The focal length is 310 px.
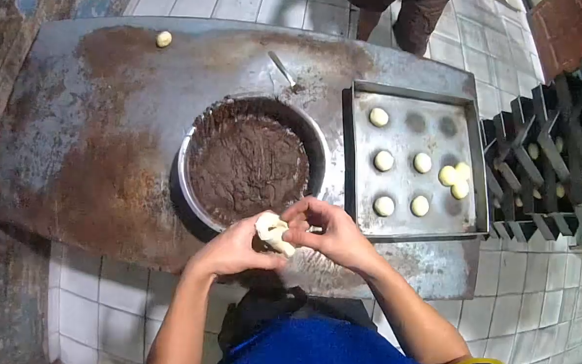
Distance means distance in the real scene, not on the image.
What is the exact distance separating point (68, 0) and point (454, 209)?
6.307ft

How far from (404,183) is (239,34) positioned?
0.709m

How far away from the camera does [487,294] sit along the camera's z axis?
1.581 metres

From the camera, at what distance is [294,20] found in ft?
6.005

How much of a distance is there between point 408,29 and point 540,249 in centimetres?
185.1

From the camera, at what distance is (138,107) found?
81.2 cm

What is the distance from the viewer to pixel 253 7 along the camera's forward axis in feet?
5.864

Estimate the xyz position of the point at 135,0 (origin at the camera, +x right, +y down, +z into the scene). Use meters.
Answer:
(-1.093, -1.263, 1.666)

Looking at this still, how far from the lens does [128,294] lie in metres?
1.339

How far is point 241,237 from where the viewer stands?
0.448 m

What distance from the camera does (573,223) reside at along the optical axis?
76.2cm

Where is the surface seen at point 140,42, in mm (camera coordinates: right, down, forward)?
(-515, -473, 876)

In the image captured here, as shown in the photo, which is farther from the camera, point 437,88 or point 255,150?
point 437,88

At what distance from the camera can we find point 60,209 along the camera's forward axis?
0.720 meters

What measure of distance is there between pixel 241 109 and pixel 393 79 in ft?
1.622

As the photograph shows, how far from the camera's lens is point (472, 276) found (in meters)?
0.825

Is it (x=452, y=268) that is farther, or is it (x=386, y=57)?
(x=386, y=57)

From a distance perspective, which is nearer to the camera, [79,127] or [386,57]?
[79,127]

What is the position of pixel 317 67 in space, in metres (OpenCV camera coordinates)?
(0.081, -0.352, 0.893)

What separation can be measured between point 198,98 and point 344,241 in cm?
62.6

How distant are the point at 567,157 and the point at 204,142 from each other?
1079 mm
